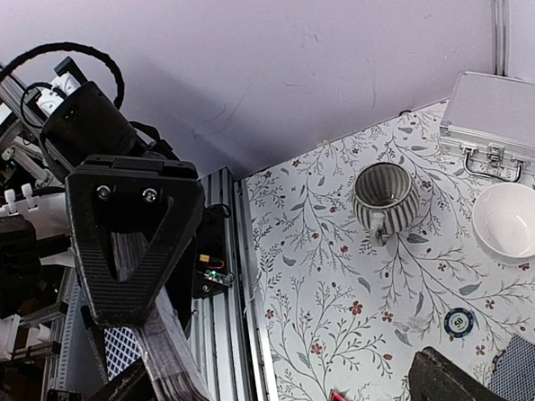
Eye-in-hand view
1. Is the white bowl @ x=513, y=220 sitting left or right of the striped mug in the photo?
Right
2. Say the robot moves its gripper 50 centimetres forward in the direction it's pointing. Would the fingertips end up past where they'd be level with the white bowl @ x=513, y=220?
Yep
